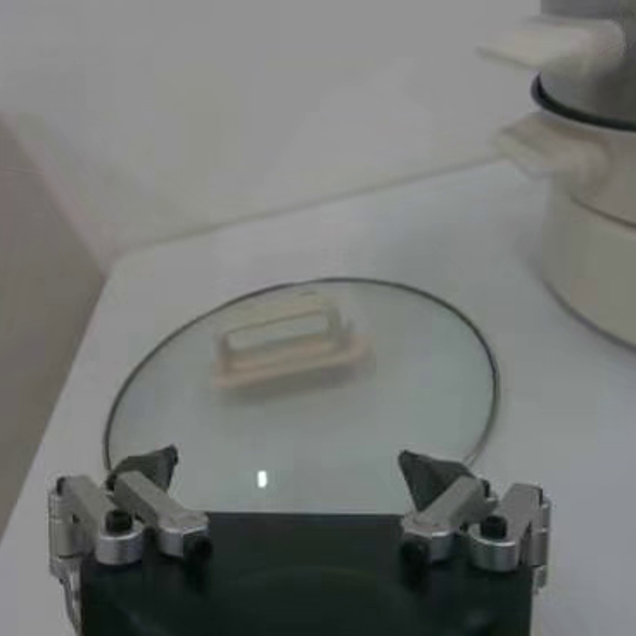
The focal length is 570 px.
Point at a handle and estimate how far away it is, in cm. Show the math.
Position in the image: (571, 47)
Edges: (492, 42), (624, 51)
Apparent span = √((624 − 492)² + (51 − 42)²) = 132 px
Actual span ≈ 6.9 cm
Distance = focal length × actual span ÷ apparent span = 570 × 6.9 ÷ 132 = 29.8 cm
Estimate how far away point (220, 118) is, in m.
0.627
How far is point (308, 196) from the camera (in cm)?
67.6
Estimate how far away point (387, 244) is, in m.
0.557
